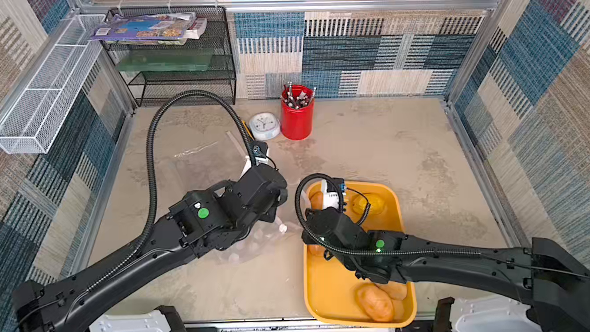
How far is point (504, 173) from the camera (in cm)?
100.0
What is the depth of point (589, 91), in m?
0.71
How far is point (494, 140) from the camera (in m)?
1.04
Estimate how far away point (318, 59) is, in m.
1.14
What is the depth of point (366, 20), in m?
1.03
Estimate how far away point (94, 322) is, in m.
0.42
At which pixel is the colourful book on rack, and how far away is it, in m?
(162, 28), 0.833 m
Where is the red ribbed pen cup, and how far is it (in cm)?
(296, 119), 110.5 cm
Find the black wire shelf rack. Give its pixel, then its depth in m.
(171, 56), 1.058 m
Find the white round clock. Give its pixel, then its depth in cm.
(262, 126), 111.6 cm
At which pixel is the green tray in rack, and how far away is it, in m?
(148, 59), 1.001 m
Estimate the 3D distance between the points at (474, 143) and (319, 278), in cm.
72.1
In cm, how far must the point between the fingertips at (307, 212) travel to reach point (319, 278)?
17.3
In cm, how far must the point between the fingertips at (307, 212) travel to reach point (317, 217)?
19.1
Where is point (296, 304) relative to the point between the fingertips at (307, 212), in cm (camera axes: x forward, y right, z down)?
-1.1, -2.7, 21.6
